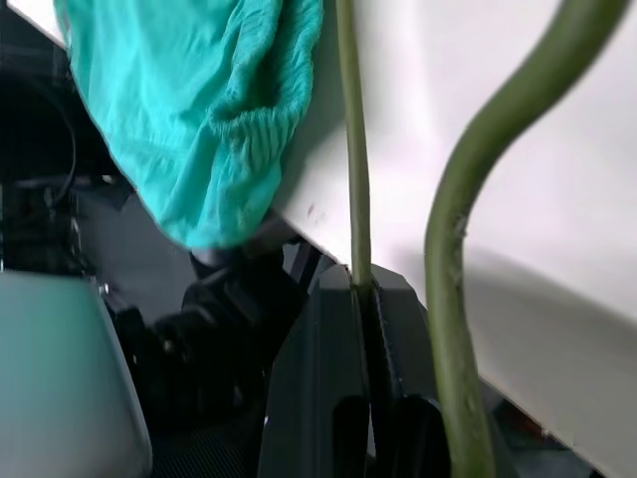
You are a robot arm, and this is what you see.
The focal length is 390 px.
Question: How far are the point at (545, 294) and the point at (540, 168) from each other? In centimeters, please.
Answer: 3.3 cm

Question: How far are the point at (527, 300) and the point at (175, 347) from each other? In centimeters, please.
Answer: 20.9 cm

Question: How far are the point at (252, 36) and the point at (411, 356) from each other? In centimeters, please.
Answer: 11.4 cm

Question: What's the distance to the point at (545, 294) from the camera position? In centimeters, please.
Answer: 10.2 cm

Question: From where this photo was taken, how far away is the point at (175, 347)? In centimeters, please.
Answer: 24.7 cm

